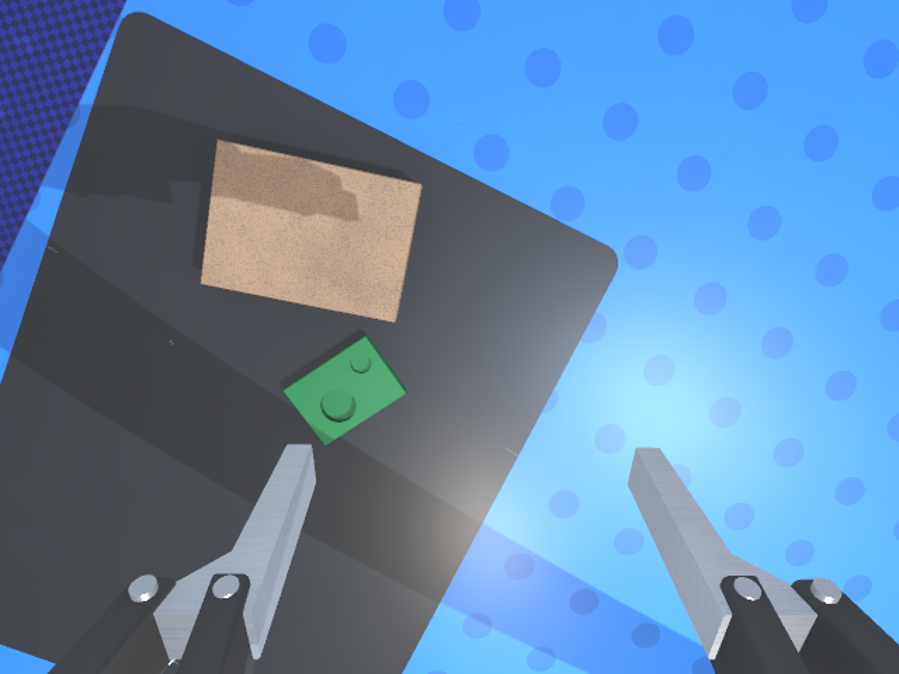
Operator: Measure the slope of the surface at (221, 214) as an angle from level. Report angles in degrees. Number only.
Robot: 0
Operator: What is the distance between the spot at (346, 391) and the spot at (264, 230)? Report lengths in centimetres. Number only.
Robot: 11.5
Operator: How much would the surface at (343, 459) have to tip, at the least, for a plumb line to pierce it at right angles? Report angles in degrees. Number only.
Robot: 0
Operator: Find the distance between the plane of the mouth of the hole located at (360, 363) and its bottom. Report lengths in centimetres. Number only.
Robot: 0.4
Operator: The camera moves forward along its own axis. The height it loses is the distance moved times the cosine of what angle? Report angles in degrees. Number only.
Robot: 11
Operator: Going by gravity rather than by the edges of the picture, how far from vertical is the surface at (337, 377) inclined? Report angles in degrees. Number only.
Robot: 90
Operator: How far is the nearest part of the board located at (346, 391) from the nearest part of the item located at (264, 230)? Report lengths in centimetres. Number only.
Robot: 1.5
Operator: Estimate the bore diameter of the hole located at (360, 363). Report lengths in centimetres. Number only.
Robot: 1.4
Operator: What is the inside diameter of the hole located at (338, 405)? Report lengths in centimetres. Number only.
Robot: 2.4
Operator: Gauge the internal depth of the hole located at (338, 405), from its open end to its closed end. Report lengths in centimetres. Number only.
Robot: 0.6
